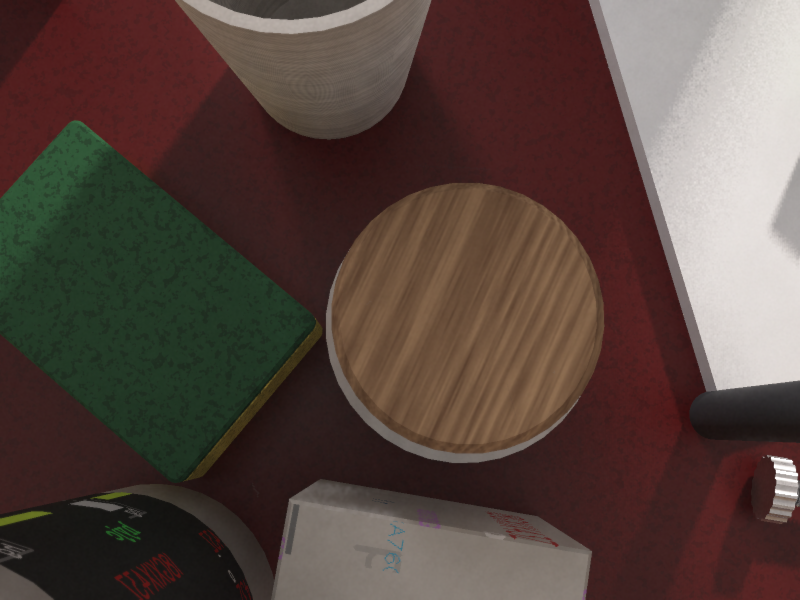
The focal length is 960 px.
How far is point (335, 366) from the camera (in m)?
0.22
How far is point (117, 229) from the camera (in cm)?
27.0
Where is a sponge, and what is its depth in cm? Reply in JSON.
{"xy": [140, 306], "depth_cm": 26.7}
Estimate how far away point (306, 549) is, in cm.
20.6
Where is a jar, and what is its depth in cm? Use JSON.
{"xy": [464, 322], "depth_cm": 20.3}
